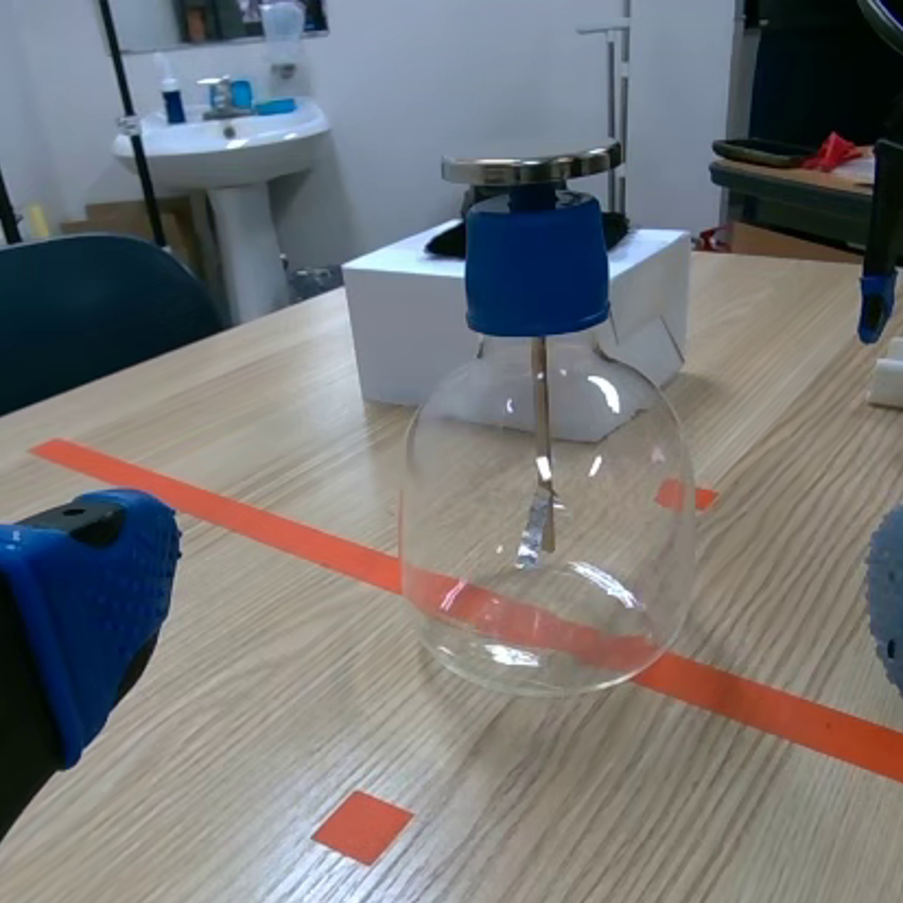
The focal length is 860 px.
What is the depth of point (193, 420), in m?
0.488
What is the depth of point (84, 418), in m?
0.502
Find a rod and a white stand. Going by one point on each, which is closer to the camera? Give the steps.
Rod: pixel (123, 92), depth: about 194.0 cm
White stand: pixel (254, 283), depth: about 241.3 cm
Compare the depths: 194.0 < 241.3
Answer: rod
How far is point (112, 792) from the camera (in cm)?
24.6
